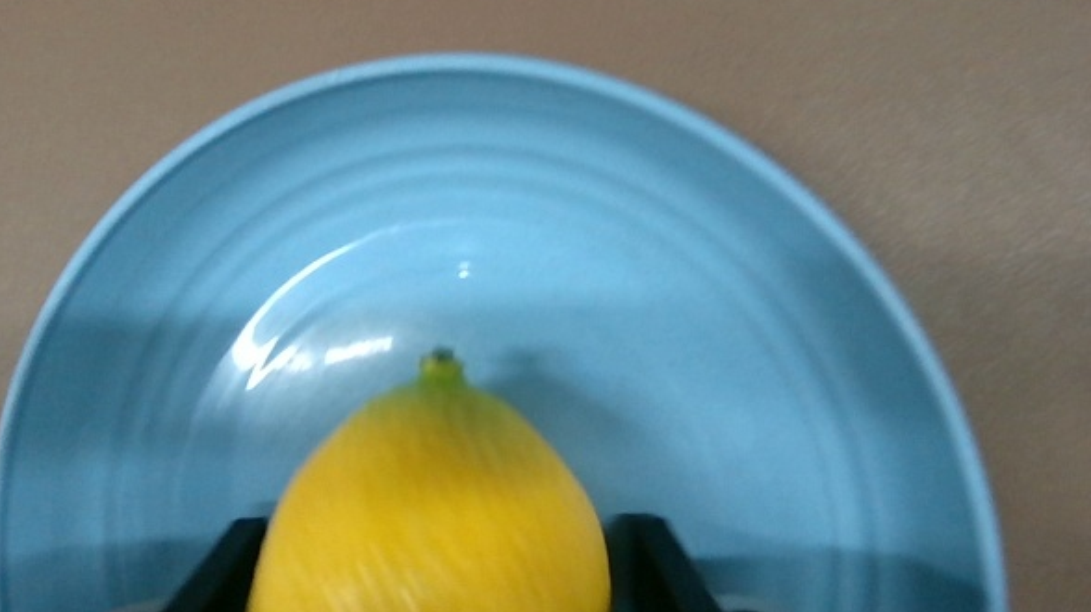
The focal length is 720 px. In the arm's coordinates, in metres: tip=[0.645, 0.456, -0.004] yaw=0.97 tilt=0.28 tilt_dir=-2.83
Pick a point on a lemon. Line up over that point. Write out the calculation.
Lemon: pixel (433, 573)
Going straight down, the gripper lands at: (454, 533)
Offset right in the picture ~ 0.014 m (measured parallel to the ground, though from here the point appears left of the landing spot)
Offset up in the picture ~ 0.012 m (measured parallel to the ground, though from here the point appears below the landing spot)
Picture right, in the arm's axes = (cos(yaw), sin(yaw)) = (cos(0.97), sin(0.97)) = (0.565, 0.825)
Picture up, in the arm's axes = (-sin(yaw), cos(yaw)) = (-0.825, 0.565)
Move = offset right * picture right + offset up * picture up = 0.014 * (0.565, 0.825) + 0.012 * (-0.825, 0.565) = (-0.002, 0.018) m
Target = tip + move = (0.645, 0.456) + (-0.002, 0.018) = (0.643, 0.474) m
Distance to move = sqrt((-0.002)**2 + 0.018**2) = 0.018 m
Already lined up (within 0.02 m)? 0.018 < 0.02, so yes
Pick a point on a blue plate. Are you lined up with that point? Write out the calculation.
Blue plate: pixel (548, 221)
Going straight down, the gripper lands at: (454, 533)
Offset right in the picture ~ 0.026 m
Offset up in the picture ~ 0.069 m
Picture right, in the arm's axes = (cos(yaw), sin(yaw)) = (cos(0.97), sin(0.97)) = (0.565, 0.825)
Picture up, in the arm's axes = (-sin(yaw), cos(yaw)) = (-0.825, 0.565)
Move = offset right * picture right + offset up * picture up = 0.026 * (0.565, 0.825) + 0.069 * (-0.825, 0.565) = (-0.042, 0.060) m
Target = tip + move = (0.645, 0.456) + (-0.042, 0.060) = (0.603, 0.516) m
Distance to move = sqrt((-0.042)**2 + 0.060**2) = 0.073 m
Lined up (within 0.02 m)? 0.073 >= 0.02, so no
